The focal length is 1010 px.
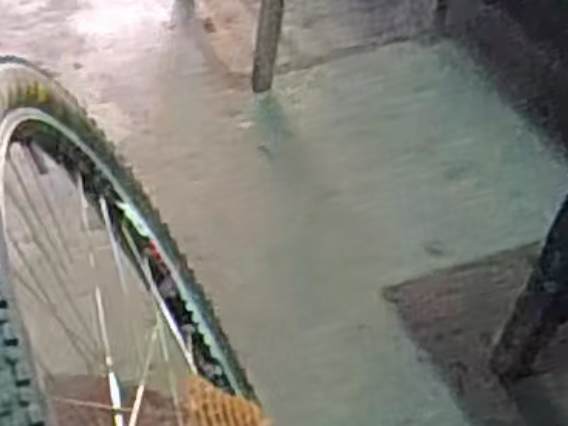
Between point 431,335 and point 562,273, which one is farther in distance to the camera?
point 431,335

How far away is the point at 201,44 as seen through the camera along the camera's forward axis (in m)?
1.632

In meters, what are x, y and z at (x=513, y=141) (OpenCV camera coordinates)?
(0.324, -0.103, 1.487)

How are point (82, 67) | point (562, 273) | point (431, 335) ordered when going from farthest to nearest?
1. point (82, 67)
2. point (431, 335)
3. point (562, 273)

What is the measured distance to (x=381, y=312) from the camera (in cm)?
124.7

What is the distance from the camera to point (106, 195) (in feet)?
2.896

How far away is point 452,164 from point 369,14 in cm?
36.4

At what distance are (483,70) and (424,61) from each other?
3.51 inches

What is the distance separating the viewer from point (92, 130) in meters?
0.860

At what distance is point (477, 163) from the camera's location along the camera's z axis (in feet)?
4.974

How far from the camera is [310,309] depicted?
125.3cm

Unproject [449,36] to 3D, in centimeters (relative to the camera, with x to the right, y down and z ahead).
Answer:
(25.4, -27.4, 159.1)

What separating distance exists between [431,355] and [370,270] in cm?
12.8

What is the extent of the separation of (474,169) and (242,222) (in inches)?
15.93

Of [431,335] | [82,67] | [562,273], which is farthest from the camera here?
[82,67]

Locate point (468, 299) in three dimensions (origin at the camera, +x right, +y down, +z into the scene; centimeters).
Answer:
(22.0, 10.4, 126.4)

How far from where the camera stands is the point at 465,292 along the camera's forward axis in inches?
49.81

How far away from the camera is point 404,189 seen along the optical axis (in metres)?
1.473

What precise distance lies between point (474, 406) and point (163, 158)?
50.3 cm

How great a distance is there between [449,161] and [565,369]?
15.19 inches

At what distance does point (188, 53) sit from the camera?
5.298 feet
